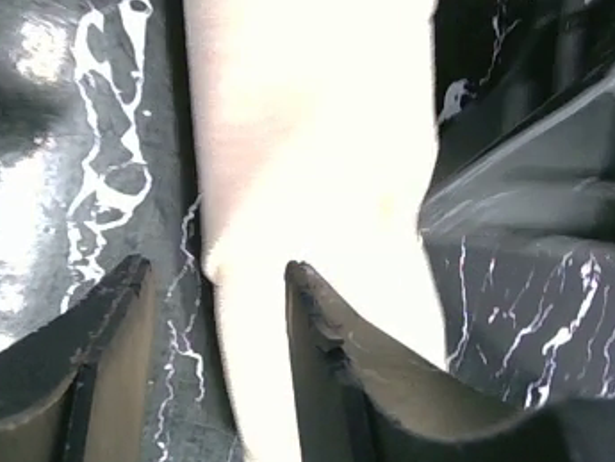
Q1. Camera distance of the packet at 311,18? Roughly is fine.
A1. 0.22 m

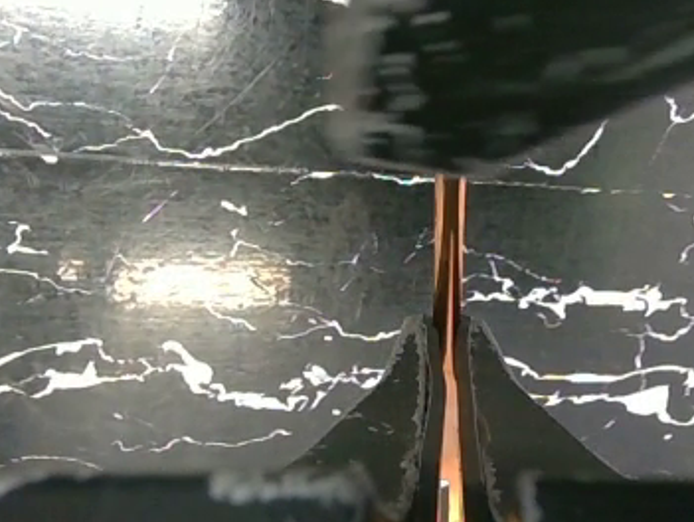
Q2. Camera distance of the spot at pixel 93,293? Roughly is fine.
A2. 0.26 m

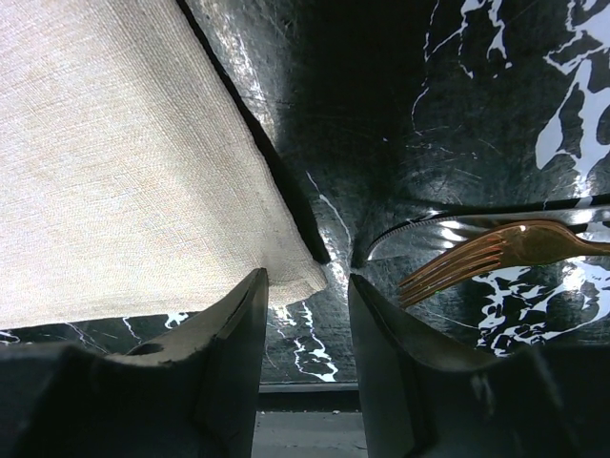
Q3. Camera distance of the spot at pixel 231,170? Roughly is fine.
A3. 0.12 m

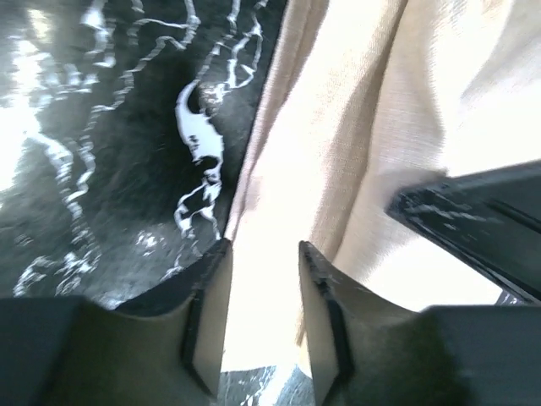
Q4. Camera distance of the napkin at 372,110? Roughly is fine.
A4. 0.17 m

